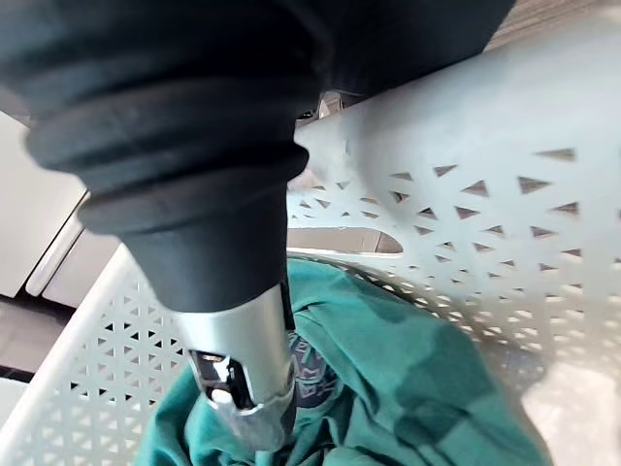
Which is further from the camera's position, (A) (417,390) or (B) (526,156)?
(A) (417,390)

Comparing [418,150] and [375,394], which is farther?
[375,394]

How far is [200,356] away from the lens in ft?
0.224

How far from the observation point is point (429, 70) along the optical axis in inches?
2.81

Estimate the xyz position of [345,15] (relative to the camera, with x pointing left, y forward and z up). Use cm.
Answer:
(-0.7, 5.2, 4.1)

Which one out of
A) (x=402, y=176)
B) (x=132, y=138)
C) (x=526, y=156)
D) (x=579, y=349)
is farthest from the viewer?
(x=579, y=349)

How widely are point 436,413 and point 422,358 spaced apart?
0.023 metres

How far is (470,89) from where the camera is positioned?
0.063 meters

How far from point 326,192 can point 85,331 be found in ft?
0.511

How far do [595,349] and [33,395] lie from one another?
251mm

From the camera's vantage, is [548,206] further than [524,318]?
No

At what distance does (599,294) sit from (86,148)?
0.138 meters

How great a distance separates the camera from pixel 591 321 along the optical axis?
0.334 ft

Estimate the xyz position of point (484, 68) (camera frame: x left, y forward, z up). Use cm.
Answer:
(-3.8, 6.1, 3.7)

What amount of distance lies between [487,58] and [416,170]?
0.028 m

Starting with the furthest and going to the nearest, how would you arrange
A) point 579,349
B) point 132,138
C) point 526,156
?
point 579,349
point 526,156
point 132,138

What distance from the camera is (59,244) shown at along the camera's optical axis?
0.404 m

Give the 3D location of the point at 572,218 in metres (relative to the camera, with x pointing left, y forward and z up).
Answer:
(-0.066, 0.072, 0.006)

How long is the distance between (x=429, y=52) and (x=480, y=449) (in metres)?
0.145

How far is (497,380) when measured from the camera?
0.143 metres

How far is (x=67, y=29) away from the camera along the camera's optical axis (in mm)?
36

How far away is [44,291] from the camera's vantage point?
1.283 ft

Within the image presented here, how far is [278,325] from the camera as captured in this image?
0.074 meters
